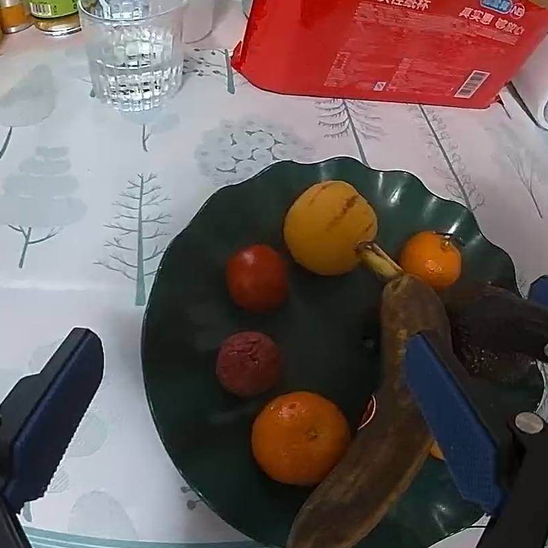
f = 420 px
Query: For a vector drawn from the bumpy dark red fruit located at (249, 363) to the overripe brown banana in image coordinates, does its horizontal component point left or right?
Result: right
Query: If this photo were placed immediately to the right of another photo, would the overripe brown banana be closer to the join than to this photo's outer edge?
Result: no
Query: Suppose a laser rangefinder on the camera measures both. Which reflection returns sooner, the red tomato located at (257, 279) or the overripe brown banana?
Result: the overripe brown banana
